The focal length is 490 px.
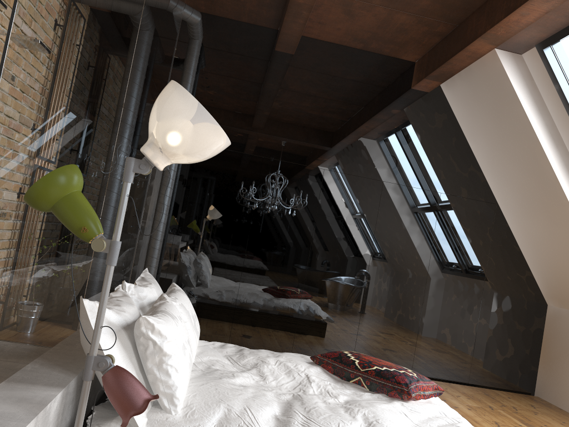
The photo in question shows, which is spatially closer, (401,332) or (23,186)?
(23,186)

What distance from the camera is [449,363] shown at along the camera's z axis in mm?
5341

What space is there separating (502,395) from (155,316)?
4.43 metres

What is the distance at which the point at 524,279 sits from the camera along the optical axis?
18.0 ft

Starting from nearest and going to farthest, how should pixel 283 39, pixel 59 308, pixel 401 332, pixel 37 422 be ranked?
pixel 37 422, pixel 59 308, pixel 283 39, pixel 401 332

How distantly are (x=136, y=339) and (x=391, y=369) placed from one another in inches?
64.5

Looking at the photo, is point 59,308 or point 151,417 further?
point 59,308

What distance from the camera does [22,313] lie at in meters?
1.82

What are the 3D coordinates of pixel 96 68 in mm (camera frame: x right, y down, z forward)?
(-817, -631, 2139)

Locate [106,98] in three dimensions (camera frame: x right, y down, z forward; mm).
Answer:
(-860, -557, 2381)

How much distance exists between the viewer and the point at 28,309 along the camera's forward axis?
1.87 meters

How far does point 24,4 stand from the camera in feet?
4.55

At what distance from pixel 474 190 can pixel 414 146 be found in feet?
2.74

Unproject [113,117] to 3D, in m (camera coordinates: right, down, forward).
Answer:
(-0.89, -0.50, 2.57)

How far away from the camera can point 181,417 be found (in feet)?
6.44

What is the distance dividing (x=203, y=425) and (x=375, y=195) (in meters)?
3.74

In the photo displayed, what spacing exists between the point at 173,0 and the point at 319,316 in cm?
329

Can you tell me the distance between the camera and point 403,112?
5.38m

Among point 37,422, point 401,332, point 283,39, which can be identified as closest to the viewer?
point 37,422

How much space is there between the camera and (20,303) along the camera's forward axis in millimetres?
1776

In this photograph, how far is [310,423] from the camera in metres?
2.16

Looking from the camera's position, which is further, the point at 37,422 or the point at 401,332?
the point at 401,332

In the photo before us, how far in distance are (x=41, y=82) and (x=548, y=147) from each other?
4203 mm
